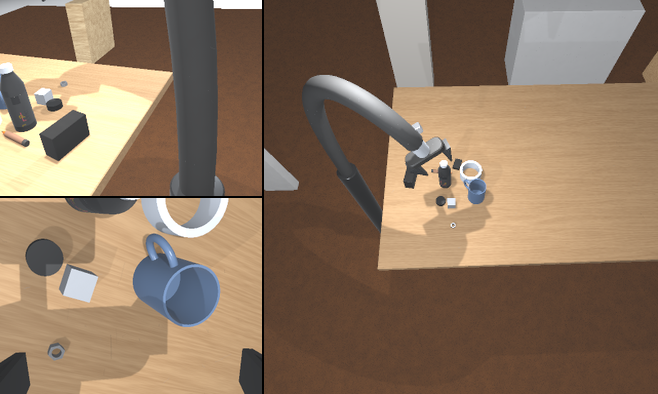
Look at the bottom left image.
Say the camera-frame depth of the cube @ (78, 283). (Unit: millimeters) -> 390 mm.
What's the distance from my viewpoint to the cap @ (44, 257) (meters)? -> 0.388 m.
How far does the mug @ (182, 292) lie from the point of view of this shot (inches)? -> 18.0 in.
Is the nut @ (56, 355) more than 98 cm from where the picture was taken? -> Nope.
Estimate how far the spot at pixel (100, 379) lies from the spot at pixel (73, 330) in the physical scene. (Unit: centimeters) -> 8.9 cm.
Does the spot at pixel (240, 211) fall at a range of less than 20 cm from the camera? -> Nope.
